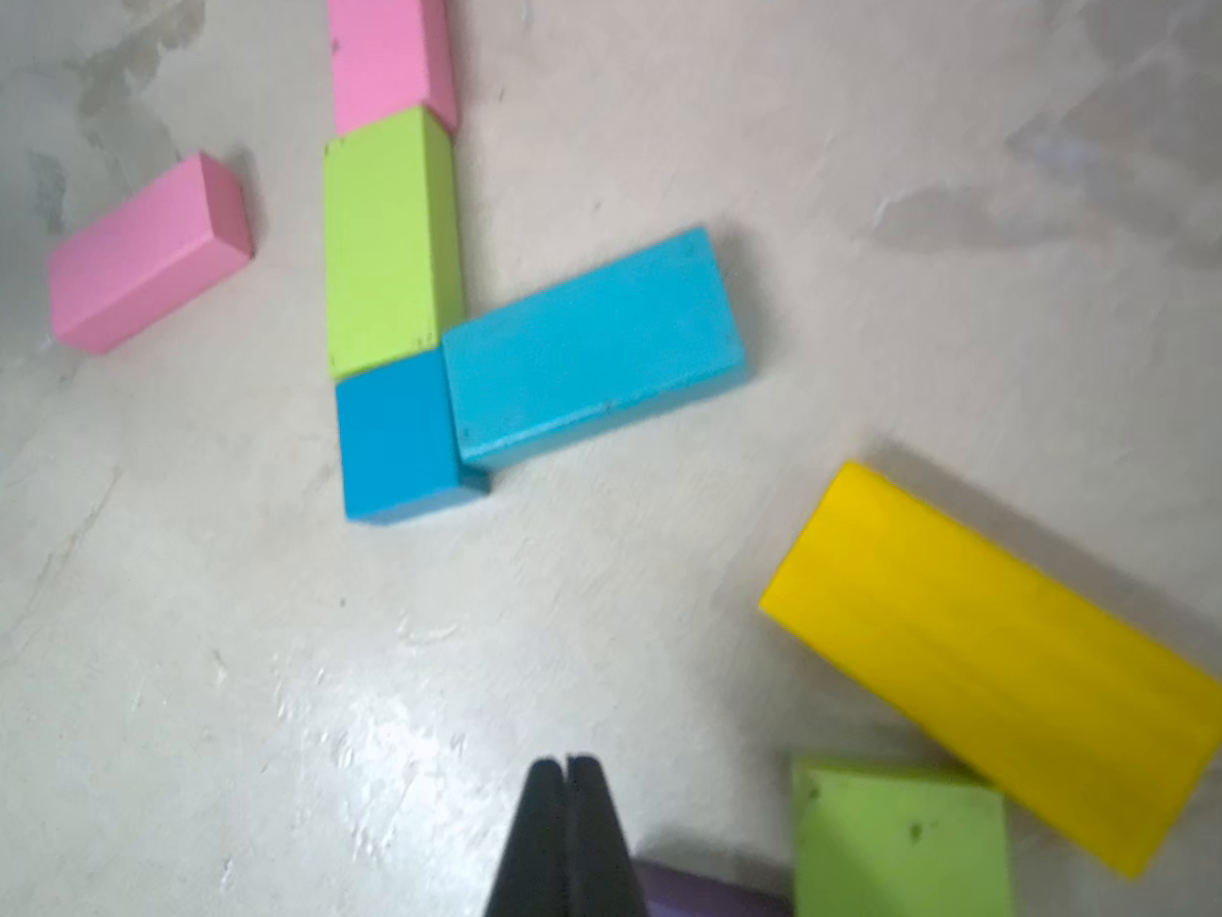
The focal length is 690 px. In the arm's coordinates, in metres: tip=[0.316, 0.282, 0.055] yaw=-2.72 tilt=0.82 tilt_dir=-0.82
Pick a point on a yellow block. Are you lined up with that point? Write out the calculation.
Yellow block: at (1079, 714)
Where the gripper would land if lowered straight down: (642, 765)
Error right in the image ≈ 0.070 m
Error up in the image ≈ 0.011 m
Image right, in the arm's axes = (cos(yaw), sin(yaw)) = (cos(-2.72), sin(-2.72)) = (-0.912, -0.409)
Image up, in the arm's axes = (-sin(yaw), cos(yaw)) = (0.409, -0.912)
Move = error right × image right + error up × image up = 0.070 × (-0.912, -0.409) + 0.011 × (0.409, -0.912) = (-0.059, -0.039) m
New position = tip + move = (0.316, 0.282) + (-0.059, -0.039) = (0.257, 0.243) m
Length of the move = √((-0.059)² + (-0.039)²) = 0.071 m
Lined up (within 0.02 m)? 0.071 ≥ 0.02, so no
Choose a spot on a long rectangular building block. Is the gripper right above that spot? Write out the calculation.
Long rectangular building block: at (623, 343)
Where the gripper would land if lowered straight down: (642, 765)
Error right in the image ≈ 0.002 m
Error up in the image ≈ 0.074 m
Image right, in the arm's axes = (cos(yaw), sin(yaw)) = (cos(-2.72), sin(-2.72)) = (-0.912, -0.409)
Image up, in the arm's axes = (-sin(yaw), cos(yaw)) = (0.409, -0.912)
Move = error right × image right + error up × image up = 0.002 × (-0.912, -0.409) + 0.074 × (0.409, -0.912) = (0.028, -0.068) m
New position = tip + move = (0.316, 0.282) + (0.028, -0.068) = (0.344, 0.214) m
Length of the move = √(0.028² + (-0.068)²) = 0.074 m
Lined up (within 0.02 m)? 0.074 ≥ 0.02, so no
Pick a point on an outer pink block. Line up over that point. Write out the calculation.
Outer pink block: at (133, 267)
Where the gripper would land if lowered straight down: (642, 765)
Error right in the image ≈ -0.139 m
Error up in the image ≈ 0.114 m
Image right, in the arm's axes = (cos(yaw), sin(yaw)) = (cos(-2.72), sin(-2.72)) = (-0.912, -0.409)
Image up, in the arm's axes = (-sin(yaw), cos(yaw)) = (0.409, -0.912)
Move = error right × image right + error up × image up = -0.139 × (-0.912, -0.409) + 0.114 × (0.409, -0.912) = (0.173, -0.047) m
New position = tip + move = (0.316, 0.282) + (0.173, -0.047) = (0.489, 0.235) m
Length of the move = √(0.173² + (-0.047)²) = 0.179 m
Lined up before moving (within 0.02 m)? 0.179 ≥ 0.02, so no
